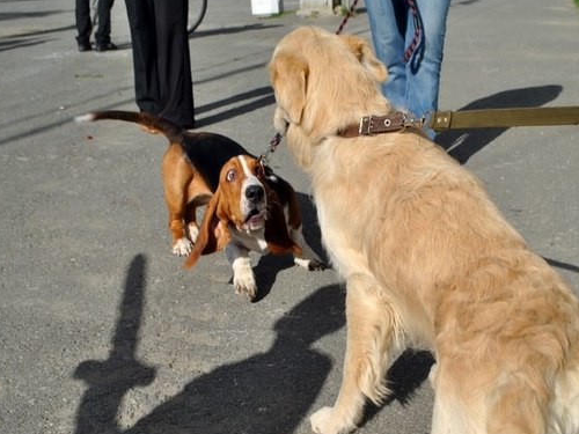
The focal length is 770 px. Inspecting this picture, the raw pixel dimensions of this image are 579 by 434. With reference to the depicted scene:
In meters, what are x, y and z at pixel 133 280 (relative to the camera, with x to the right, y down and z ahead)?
(-0.88, 0.36, 4.34)

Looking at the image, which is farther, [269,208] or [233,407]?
[269,208]

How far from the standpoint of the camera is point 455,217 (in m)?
2.53

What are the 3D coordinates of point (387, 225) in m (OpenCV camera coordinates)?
(0.34, 0.03, 2.64)

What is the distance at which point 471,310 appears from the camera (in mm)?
2188

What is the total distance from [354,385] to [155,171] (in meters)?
3.70

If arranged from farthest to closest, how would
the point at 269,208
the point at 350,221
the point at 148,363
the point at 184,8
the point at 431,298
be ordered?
the point at 184,8
the point at 269,208
the point at 148,363
the point at 350,221
the point at 431,298

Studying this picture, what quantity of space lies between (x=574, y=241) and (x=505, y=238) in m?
2.40

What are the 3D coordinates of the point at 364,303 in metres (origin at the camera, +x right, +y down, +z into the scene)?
(0.27, 0.32, 2.83)

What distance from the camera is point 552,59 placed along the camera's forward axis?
10830 mm

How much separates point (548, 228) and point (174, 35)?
3920 millimetres

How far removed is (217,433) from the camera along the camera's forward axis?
9.79 ft

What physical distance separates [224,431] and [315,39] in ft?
5.34

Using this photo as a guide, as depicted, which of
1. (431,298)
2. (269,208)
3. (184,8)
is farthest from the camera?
(184,8)

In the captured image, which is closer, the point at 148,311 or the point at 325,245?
the point at 325,245

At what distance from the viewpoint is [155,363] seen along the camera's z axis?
11.4 ft

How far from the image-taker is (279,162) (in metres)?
6.28

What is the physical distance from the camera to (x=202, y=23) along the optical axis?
52.2ft

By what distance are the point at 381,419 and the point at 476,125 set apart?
1.24 meters

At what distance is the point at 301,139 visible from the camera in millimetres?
3213

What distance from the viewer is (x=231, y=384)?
3.31 m

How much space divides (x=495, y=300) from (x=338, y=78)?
1.27 metres
